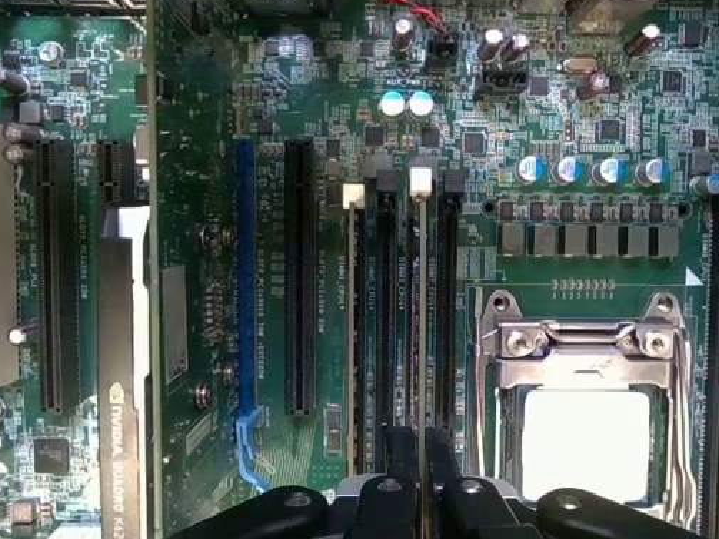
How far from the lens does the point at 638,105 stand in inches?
7.32

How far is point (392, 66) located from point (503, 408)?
0.394ft

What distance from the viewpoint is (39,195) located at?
0.183m

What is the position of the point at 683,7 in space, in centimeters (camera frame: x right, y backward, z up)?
(10.9, -18.4, 8.8)

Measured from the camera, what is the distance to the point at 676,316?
0.188m

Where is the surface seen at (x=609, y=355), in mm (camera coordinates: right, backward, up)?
(84, -185, -29)

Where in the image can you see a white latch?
[419,180]

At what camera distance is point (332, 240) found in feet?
0.624

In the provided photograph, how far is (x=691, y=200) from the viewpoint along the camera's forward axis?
7.36 inches

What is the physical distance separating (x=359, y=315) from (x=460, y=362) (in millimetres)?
38

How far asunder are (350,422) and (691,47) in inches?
6.55

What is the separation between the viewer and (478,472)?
188mm

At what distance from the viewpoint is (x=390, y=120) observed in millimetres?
188

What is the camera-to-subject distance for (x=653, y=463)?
0.186 metres

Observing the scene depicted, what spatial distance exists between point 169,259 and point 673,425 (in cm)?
17.0

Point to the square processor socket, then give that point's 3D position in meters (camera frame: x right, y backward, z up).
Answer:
(586,418), at (0.076, -0.184, -0.050)

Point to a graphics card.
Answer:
(127, 409)
